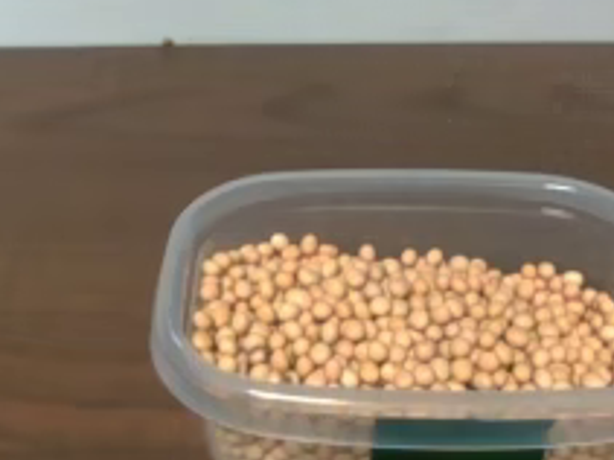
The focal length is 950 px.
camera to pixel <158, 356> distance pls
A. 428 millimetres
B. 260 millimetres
B. 260 millimetres
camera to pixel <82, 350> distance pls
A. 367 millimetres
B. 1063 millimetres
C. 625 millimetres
A. 367 millimetres
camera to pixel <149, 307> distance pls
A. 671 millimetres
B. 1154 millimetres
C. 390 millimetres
C. 390 millimetres
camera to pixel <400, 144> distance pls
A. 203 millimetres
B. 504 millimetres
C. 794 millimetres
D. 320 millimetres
B. 504 millimetres
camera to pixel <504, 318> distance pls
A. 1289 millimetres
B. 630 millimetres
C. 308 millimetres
C. 308 millimetres
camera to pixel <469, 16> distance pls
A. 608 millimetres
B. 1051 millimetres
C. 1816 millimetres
A. 608 millimetres
